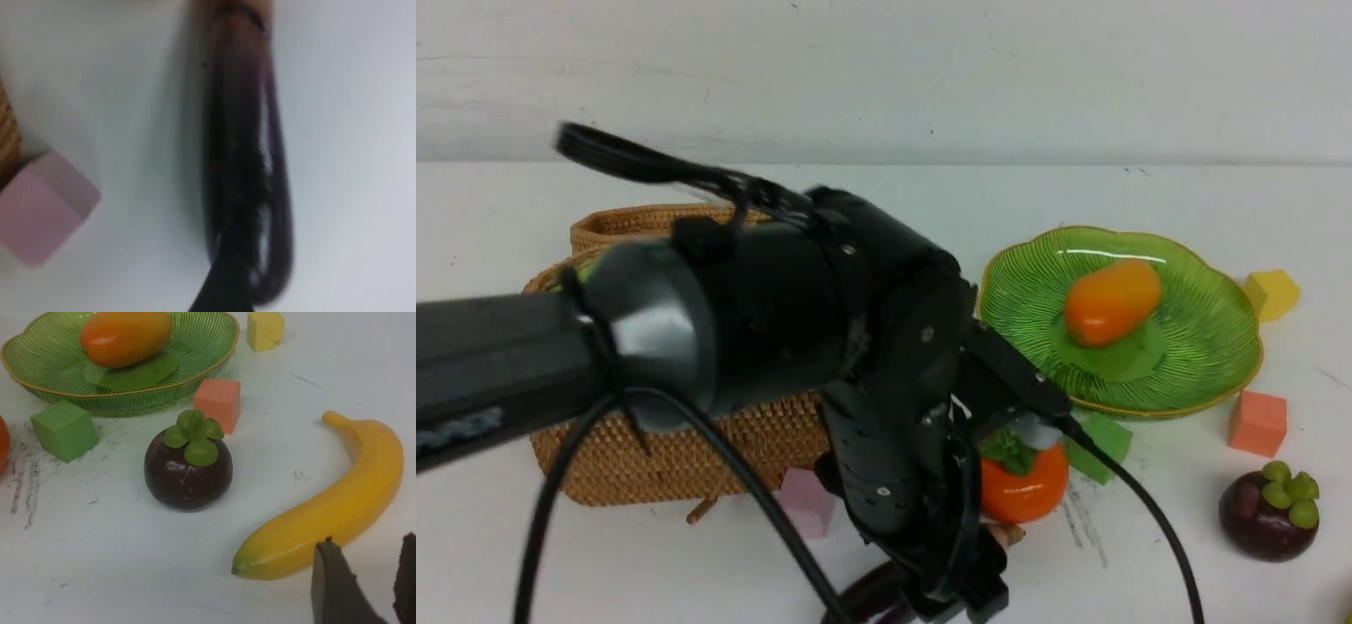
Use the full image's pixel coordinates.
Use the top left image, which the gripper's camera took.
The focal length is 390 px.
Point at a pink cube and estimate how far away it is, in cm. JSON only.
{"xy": [38, 208], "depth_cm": 16.9}
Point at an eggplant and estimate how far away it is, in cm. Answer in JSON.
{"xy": [246, 164], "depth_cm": 16.8}
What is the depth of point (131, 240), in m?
0.209
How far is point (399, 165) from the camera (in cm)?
20.0
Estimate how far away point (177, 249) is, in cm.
21.0
